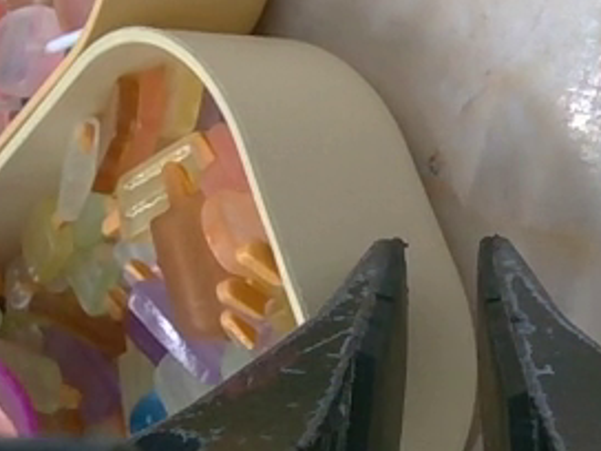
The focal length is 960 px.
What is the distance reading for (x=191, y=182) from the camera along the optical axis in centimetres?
18.6

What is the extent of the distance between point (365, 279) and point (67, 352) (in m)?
0.15

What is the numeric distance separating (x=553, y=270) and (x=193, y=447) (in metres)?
0.10

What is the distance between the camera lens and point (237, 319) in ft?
0.56

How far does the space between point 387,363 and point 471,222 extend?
2.88 inches

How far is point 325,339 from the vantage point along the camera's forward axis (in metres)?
0.10

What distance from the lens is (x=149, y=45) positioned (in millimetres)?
173

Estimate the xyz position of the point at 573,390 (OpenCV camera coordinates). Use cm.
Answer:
(2.5, 1.5, 8.7)

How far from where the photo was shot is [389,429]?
0.11 meters

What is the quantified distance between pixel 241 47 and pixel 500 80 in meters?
0.05

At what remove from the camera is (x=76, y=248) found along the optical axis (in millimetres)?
228

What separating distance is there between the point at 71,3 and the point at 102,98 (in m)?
0.03

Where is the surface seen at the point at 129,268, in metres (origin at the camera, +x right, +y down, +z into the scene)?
(-0.034, 0.008, 0.206)

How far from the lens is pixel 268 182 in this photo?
0.492 feet

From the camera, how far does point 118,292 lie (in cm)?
22.3

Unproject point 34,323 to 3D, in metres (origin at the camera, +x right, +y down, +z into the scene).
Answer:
(-0.065, 0.024, 0.256)

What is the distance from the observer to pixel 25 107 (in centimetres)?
20.5
